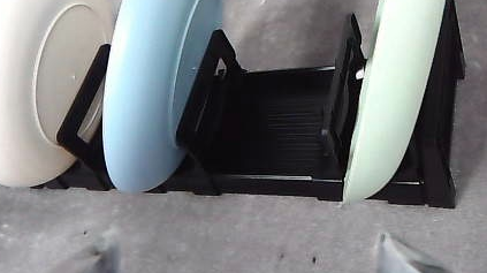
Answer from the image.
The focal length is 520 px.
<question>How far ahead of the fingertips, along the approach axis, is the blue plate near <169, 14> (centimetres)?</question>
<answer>about 18.9 cm</answer>
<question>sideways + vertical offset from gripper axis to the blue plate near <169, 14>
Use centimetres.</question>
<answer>left: 4.5 cm and up: 3.6 cm</answer>
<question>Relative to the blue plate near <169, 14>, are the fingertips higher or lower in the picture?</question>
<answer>lower</answer>
